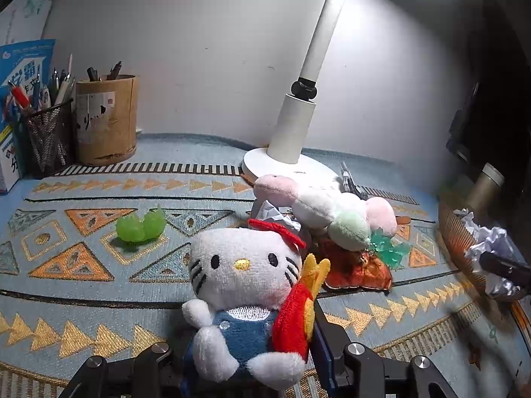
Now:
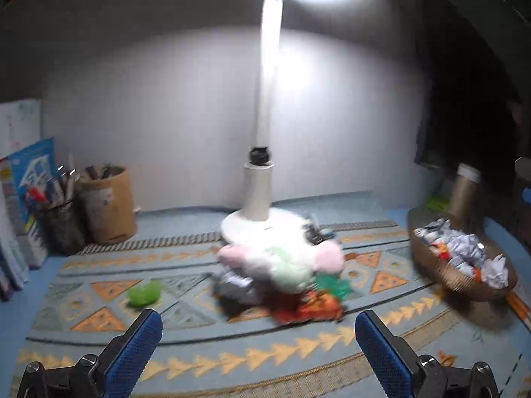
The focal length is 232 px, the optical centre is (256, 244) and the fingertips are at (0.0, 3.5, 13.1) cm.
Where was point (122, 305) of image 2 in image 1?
[106, 241]
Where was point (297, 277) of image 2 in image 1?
[364, 229]
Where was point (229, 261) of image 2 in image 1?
[275, 195]
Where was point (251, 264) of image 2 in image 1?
[305, 203]
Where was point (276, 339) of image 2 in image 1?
[325, 308]
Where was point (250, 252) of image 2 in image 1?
[301, 188]
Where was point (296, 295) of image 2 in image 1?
[353, 254]
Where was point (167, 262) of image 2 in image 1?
[172, 191]
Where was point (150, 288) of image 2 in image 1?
[149, 219]
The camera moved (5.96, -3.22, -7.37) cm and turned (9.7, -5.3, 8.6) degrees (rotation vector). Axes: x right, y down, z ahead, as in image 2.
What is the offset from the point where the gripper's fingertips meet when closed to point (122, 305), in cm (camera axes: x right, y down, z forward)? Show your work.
In image 1: (106, 241)
Lens distortion: too large to triangulate
Depth by eye ≈ 25.5 cm
Right of the camera ≈ -17.2 cm
Down from the camera ≈ 7.8 cm
Offset = (right, down, depth) - fingertips = (-17.2, 7.8, 25.5) - (0.0, 3.5, 13.1) = (-17.2, 4.3, 12.4) cm
Would closing now pinch that exact spot? no
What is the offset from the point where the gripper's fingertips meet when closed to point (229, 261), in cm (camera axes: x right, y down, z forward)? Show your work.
In image 1: (275, 195)
Lens distortion: small
Without the rotation = (275, 195) rotated by (-9.7, 5.3, -8.6) degrees = (292, 231)
Disparity in x = 292 - 229 = 63 px
Pixels from centre = 292 - 256 = 36 px
Depth = (focal length × move right - pixels from centre × move ahead) / disparity = (232 × 5.96 - 36 × (-7.37)) / 63 = (1382.72 - (-265.32)) / 63 = 1648.04 / 63 = 26.2 cm
Right of the camera = (x - centre x) × depth / focal length = (229 - 256) × 26.2 / 232 = -3.0 cm
Down from the camera = (y - centre y) × depth / focal length = (261 - 244) × 26.2 / 232 = 1.9 cm
Offset = (right, down, depth) - fingertips = (-3.0, 1.9, 26.2) - (0.0, 3.5, 13.1) = (-3.0, -1.6, 13.1) cm
Would closing now pinch that exact spot? no
